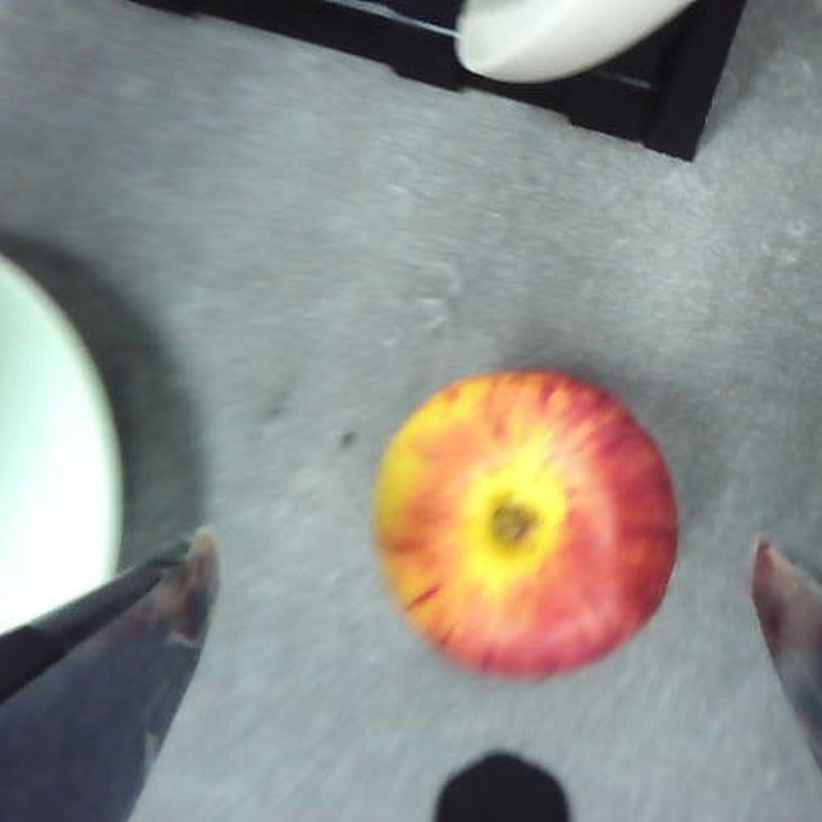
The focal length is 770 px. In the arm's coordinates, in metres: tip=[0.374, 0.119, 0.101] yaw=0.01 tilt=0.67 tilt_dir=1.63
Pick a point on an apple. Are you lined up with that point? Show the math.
Apple: pixel (528, 521)
Where the gripper would land, going straight down: (492, 571)
Gap right in the picture ~ 0.007 m
Gap up in the picture ~ 0.010 m
Picture right, in the arm's axes = (cos(yaw), sin(yaw)) = (cos(0.01), sin(0.01)) = (1.000, 0.010)
Picture up, in the arm's axes = (-sin(yaw), cos(yaw)) = (-0.010, 1.000)
Move = gap right * picture right + gap up * picture up = 0.007 * (1.000, 0.010) + 0.010 * (-0.010, 1.000) = (0.007, 0.010) m
Target = tip + move = (0.374, 0.119) + (0.007, 0.010) = (0.381, 0.129) m
Length of the move = sqrt(0.007**2 + 0.010**2) = 0.012 m
Lined up (within 0.02 m)? 0.012 < 0.02, so yes
